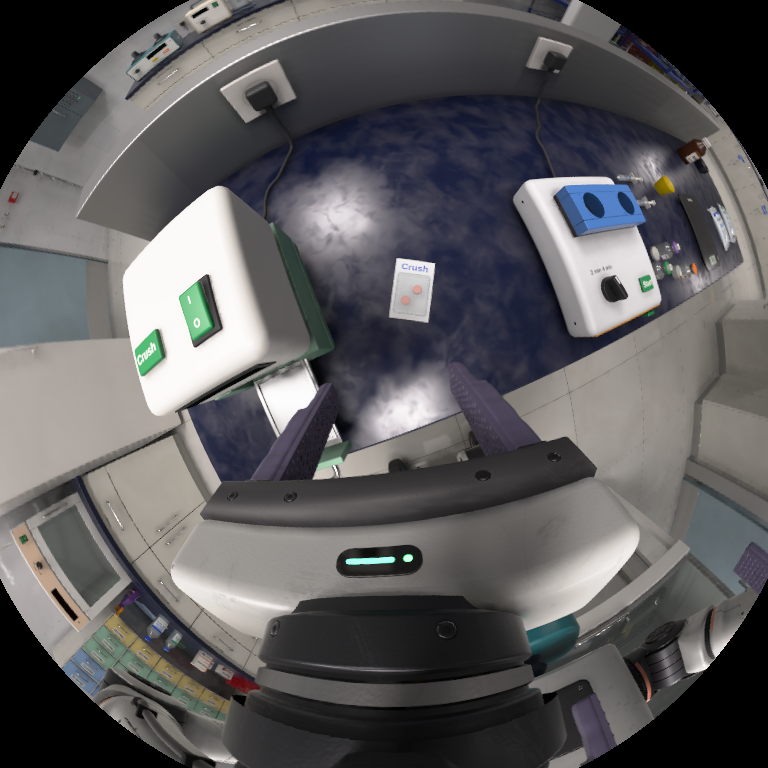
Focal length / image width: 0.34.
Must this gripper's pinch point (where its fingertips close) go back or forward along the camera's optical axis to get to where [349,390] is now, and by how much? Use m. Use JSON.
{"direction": "forward", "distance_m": 0.132}

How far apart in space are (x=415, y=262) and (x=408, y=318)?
76 mm

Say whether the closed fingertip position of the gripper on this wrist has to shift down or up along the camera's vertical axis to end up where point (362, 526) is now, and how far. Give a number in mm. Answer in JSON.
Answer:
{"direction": "down", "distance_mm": 34}

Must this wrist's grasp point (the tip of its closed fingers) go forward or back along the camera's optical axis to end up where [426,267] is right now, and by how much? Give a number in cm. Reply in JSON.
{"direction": "forward", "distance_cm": 10.2}

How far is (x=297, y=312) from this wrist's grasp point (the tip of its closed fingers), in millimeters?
111

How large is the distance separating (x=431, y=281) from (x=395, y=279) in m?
0.046

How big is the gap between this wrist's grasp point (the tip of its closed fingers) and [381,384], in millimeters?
128

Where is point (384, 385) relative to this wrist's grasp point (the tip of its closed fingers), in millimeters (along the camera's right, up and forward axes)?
(-6, 0, 128)

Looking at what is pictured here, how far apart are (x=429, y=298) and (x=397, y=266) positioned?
0.059 meters

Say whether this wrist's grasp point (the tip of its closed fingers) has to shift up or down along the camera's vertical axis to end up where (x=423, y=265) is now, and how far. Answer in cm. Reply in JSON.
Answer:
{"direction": "up", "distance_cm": 15.6}

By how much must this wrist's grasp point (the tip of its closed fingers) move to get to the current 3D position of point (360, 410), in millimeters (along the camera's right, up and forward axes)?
(-38, -33, 135)

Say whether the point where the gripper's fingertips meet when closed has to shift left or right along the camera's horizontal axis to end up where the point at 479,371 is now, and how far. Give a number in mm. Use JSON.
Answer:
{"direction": "right", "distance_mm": 119}

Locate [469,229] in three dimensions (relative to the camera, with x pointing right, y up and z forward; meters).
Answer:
(0.117, 0.211, 0.298)

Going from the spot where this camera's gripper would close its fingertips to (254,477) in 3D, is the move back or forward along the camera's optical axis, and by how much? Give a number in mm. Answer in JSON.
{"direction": "back", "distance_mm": 108}

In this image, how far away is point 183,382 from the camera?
0.154 meters

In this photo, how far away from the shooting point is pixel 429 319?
1.051ft

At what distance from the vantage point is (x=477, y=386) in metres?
0.148

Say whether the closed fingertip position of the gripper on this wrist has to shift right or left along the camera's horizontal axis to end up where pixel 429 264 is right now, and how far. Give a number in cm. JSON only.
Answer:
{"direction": "right", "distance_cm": 5.2}

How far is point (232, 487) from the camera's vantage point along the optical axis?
79 millimetres

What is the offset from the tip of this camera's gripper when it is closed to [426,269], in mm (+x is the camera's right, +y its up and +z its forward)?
(48, 150, 102)
